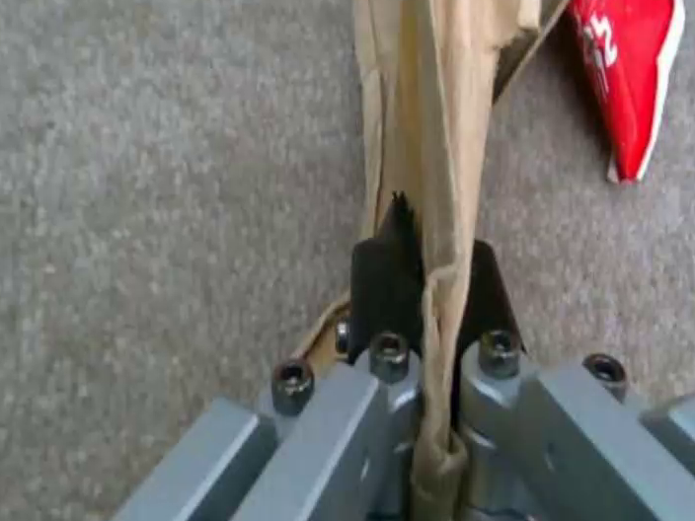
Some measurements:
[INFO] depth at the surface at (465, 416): 9.7 cm
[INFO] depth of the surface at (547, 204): 17.8 cm
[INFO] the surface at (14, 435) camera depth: 11.7 cm
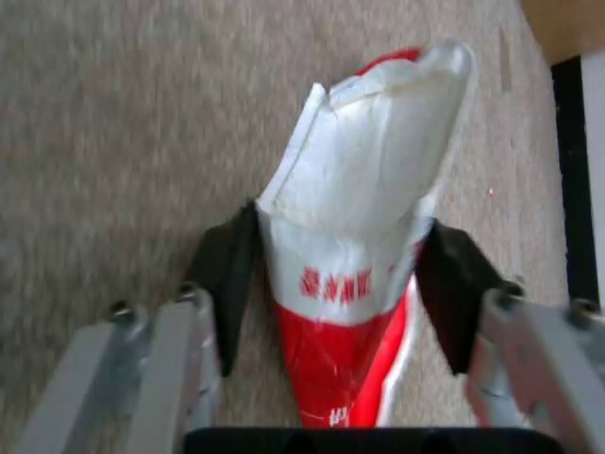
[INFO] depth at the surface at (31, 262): 7.9 cm
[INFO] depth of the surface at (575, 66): 64.5 cm
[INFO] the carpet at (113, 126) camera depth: 9.4 cm
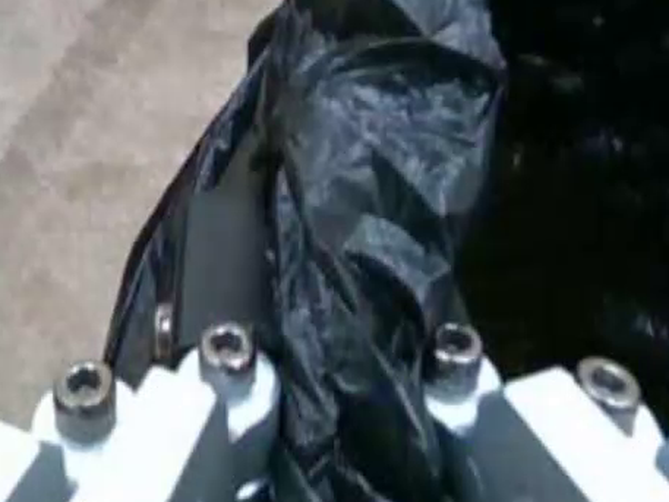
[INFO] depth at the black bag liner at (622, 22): 19.3 cm
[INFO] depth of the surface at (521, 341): 23.4 cm
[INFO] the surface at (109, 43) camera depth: 72.7 cm
